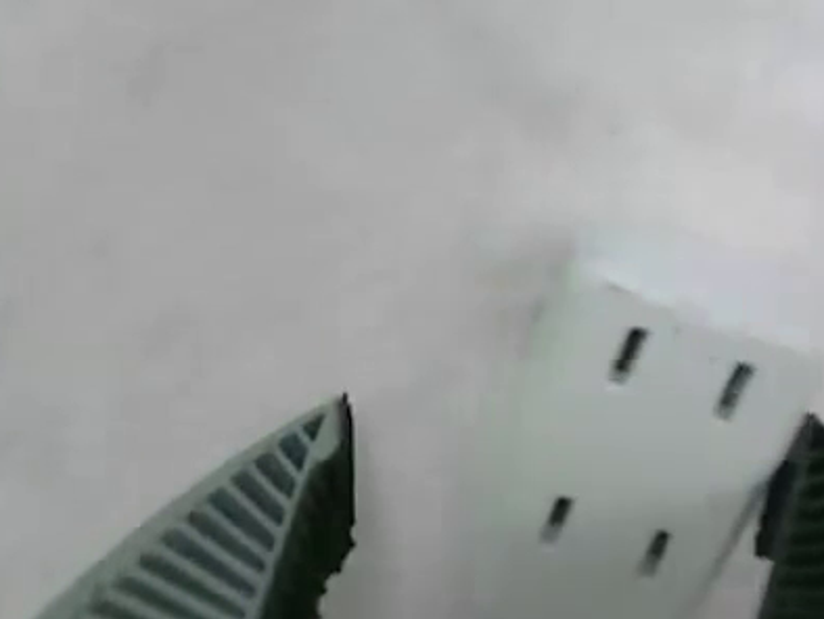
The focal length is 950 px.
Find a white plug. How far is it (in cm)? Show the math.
Location: (655, 404)
Endpoints: (508, 394), (745, 520)
Size in the image = sqrt((745 - 508)**2 + (520 - 394)**2) = 268 px
Real size ~ 3.2 cm
Depth = focal length * real size / size in the image = 950 * 3.2 / 268 = 11.3 cm
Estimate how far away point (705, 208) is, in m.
0.110
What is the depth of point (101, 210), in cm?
11.2
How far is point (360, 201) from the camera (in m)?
0.109
